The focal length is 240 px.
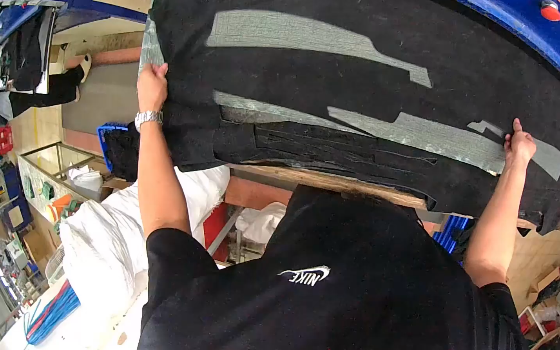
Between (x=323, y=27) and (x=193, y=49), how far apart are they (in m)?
0.28

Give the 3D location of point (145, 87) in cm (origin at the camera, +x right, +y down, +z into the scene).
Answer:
(-28.0, -17.6, 41.6)

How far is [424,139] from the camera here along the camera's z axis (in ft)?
1.44

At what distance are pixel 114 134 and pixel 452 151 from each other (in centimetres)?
211.6

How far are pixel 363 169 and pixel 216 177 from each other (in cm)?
97.0

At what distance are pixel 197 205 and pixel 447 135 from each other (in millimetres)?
1101

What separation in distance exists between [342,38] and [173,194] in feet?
1.40

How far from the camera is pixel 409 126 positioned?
43.7cm

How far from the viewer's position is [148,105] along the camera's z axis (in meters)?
0.41

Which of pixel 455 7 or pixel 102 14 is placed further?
pixel 102 14

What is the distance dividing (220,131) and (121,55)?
170.9 cm

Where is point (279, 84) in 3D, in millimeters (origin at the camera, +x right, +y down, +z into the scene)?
(-2, -180, 459)

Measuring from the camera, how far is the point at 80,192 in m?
1.29

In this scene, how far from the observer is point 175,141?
543mm

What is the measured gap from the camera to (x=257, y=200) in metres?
1.73

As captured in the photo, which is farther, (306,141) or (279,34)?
(306,141)

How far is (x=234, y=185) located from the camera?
5.461 feet

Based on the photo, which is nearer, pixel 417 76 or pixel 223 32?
pixel 417 76

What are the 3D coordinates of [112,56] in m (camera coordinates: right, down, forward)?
(-1.407, -0.938, 1.448)

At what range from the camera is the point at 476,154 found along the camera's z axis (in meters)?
0.42

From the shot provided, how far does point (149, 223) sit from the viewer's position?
346mm
